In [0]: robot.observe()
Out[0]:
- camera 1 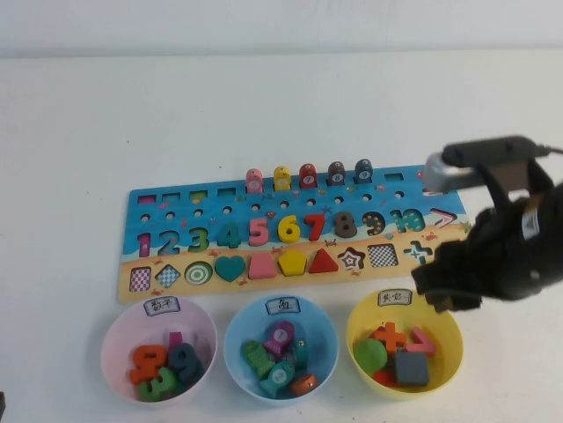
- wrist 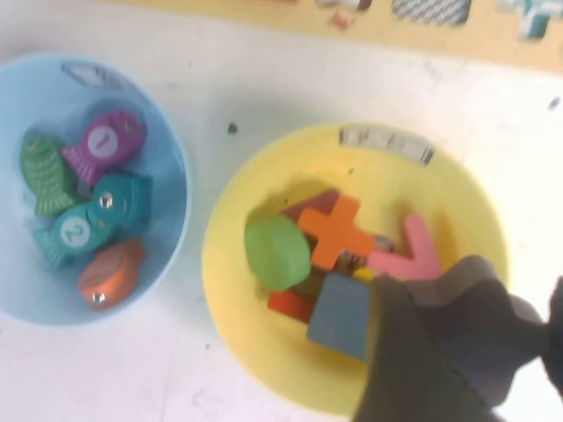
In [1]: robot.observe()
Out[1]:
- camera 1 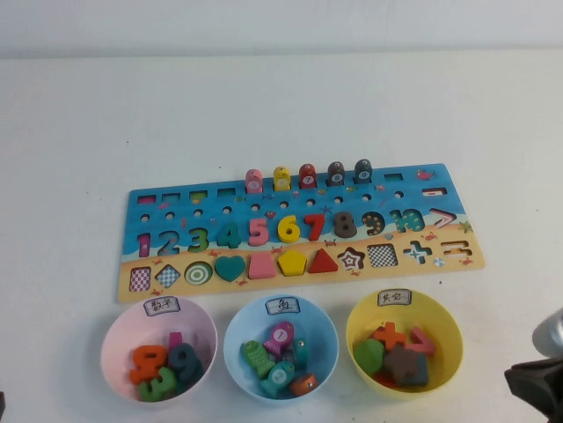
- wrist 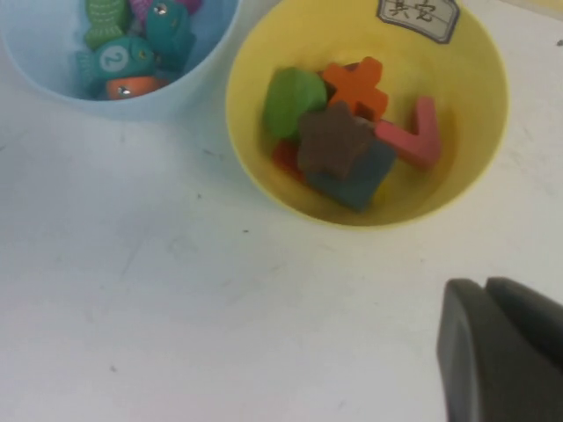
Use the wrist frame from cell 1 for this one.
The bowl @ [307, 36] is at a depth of 11 in.
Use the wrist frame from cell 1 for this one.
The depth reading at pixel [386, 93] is 11 in.
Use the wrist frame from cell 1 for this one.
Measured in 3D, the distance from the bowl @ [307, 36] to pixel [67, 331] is 7 in.
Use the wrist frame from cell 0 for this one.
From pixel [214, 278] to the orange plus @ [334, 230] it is 2 in.
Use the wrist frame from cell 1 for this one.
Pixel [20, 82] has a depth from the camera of 12 in.
